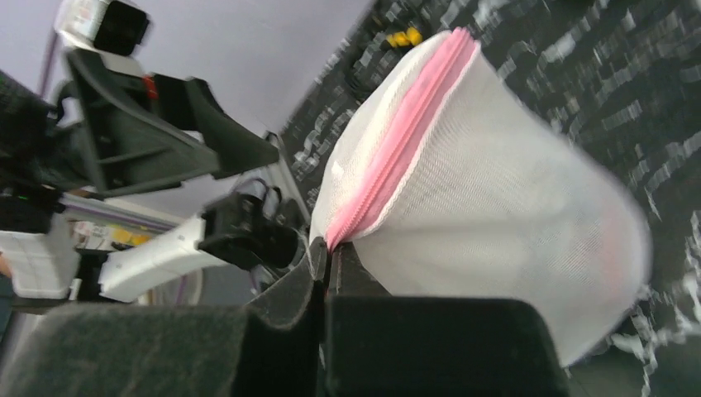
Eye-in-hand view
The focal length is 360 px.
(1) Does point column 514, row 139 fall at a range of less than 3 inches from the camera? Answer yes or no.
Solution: no
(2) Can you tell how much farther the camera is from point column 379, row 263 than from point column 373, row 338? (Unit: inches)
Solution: approx. 4.1 inches
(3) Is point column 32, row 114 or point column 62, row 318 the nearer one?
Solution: point column 62, row 318
